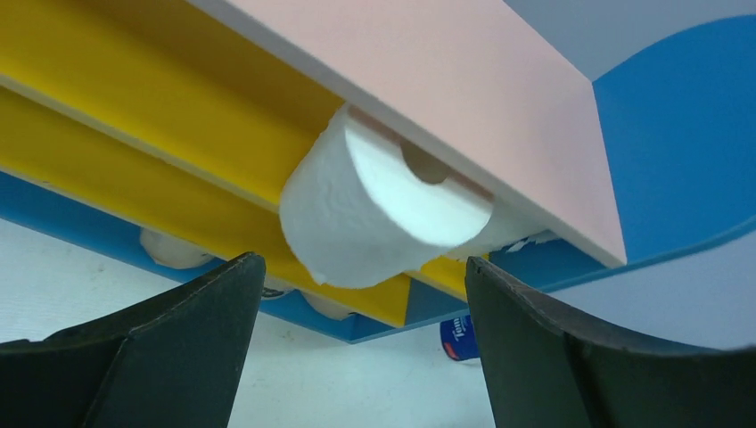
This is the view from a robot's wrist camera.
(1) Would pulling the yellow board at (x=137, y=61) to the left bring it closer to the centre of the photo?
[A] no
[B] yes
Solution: [A] no
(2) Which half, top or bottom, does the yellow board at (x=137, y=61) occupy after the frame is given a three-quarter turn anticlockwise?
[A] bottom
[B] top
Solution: [B] top
